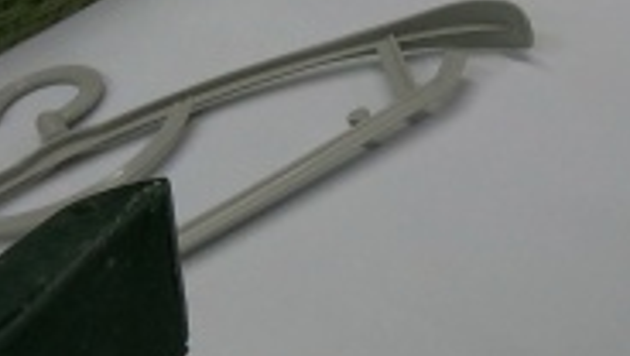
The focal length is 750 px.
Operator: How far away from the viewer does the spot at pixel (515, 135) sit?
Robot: Roughly 30.8 centimeters from the viewpoint.
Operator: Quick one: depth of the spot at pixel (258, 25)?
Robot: Roughly 42.6 centimeters.
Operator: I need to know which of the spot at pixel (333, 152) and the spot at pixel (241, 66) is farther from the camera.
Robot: The spot at pixel (241, 66).
